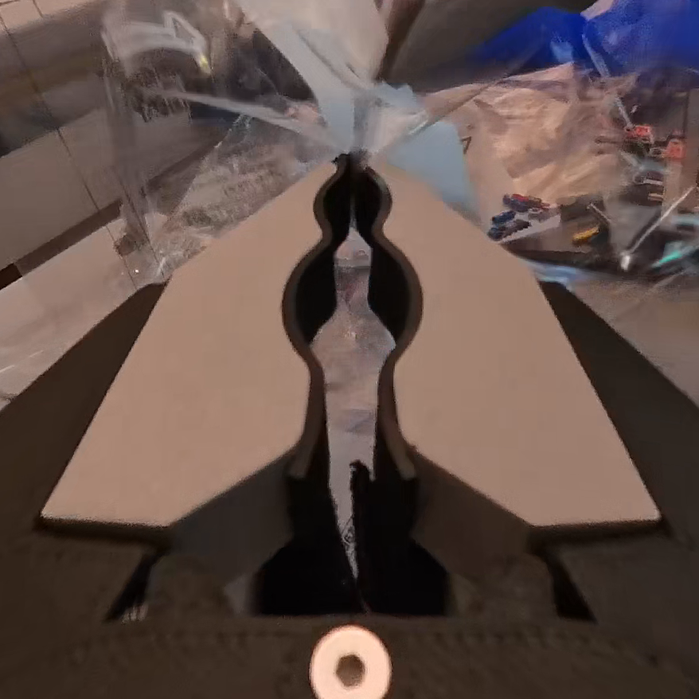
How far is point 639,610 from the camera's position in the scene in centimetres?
6.2

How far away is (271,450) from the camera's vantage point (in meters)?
0.074

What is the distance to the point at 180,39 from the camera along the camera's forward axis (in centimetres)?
14.1

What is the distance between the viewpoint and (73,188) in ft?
1.535

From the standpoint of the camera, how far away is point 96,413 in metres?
0.078

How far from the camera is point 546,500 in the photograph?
0.228 ft

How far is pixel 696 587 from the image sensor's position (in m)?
0.064

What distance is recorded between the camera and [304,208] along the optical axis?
0.358ft

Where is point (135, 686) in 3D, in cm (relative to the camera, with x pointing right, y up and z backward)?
(-1.6, -2.4, -5.4)

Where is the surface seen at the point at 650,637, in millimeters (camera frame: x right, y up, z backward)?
(26, -23, -60)

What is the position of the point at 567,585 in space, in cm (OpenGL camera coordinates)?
(2.0, -2.0, -6.4)

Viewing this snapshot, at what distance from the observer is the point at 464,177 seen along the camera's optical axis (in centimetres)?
20.0
